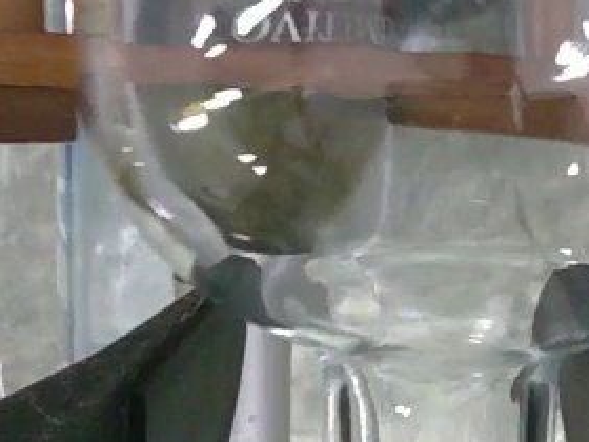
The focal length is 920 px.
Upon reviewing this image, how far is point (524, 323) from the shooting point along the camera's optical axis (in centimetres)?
9.3

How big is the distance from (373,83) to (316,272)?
2.2cm

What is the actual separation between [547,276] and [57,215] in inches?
14.79

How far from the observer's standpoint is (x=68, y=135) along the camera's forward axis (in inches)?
5.97

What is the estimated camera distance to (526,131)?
0.080m

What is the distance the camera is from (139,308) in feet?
1.024

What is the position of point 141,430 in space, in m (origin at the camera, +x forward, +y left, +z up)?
(0.104, 0.016, -0.023)

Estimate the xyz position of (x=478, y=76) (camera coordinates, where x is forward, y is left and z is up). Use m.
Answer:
(0.078, -0.016, 0.013)

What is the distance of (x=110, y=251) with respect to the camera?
0.304 meters

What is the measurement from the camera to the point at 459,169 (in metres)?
0.083

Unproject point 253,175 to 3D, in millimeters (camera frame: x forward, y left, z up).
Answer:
(90, 4, 4)

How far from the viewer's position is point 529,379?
0.106 meters

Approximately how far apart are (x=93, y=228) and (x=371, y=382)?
0.694ft

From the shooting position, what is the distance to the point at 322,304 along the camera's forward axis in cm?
9.7

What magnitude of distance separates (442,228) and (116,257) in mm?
228

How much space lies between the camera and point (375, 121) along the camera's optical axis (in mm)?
82

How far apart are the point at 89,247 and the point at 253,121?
0.228 m
